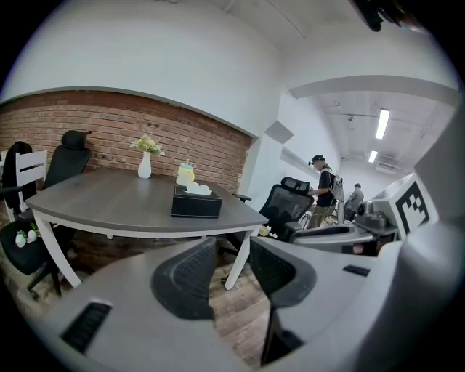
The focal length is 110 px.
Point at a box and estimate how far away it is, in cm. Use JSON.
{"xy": [187, 204], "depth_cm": 41.3}
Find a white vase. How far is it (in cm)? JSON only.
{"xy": [144, 172], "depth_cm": 68.5}
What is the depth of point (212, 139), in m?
1.103
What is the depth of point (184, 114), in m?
0.880
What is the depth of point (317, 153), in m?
2.376
